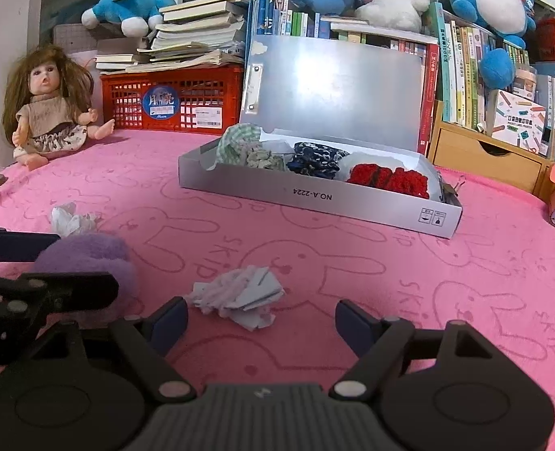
Which sits further from the lens, the crumpled paper wad seen at (238, 294) or the surface at (285, 94)? Reply in plain English. Answer: Comparing the surface at (285, 94) with the crumpled paper wad seen at (238, 294), the object at greater depth is the surface at (285, 94).
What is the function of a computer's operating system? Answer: An operating system manages a computer's hardware and provides services to its programs.
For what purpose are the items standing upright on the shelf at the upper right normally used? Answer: Reading
Can you tell me whether the surface at (281, 315) or the doll seen at (49, 107) is closer to the camera? Reply in plain English. Answer: Depth-wise, of the surface at (281, 315) and the doll seen at (49, 107), the nearer is the surface at (281, 315).
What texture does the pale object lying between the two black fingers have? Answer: Crumpled and creased
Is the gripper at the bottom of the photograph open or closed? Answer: The gripper is open.
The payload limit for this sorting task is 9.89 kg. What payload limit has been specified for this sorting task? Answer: The specified payload limit is 9.89 kg.
